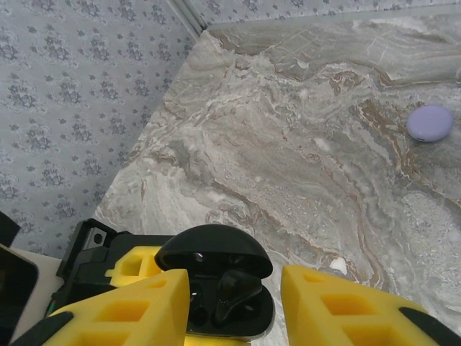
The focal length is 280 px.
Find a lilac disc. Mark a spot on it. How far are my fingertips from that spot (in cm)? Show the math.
Where the fingertips would meet: at (234, 279), depth ≈ 9.3 cm
Lilac disc: at (430, 122), depth ≈ 35.0 cm
Ahead = object depth - fingertip depth = 35.0 - 9.3 = 25.7 cm
Right of the fingertips ≈ 24.9 cm
Down from the fingertips ≈ -9.9 cm
Straight-line distance = √(ahead² + right² + down²) = √(25.7² + 24.9² + (-9.9)²) = 37.1 cm
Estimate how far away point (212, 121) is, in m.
0.58
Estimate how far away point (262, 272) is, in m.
0.11
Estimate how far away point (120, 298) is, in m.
0.07
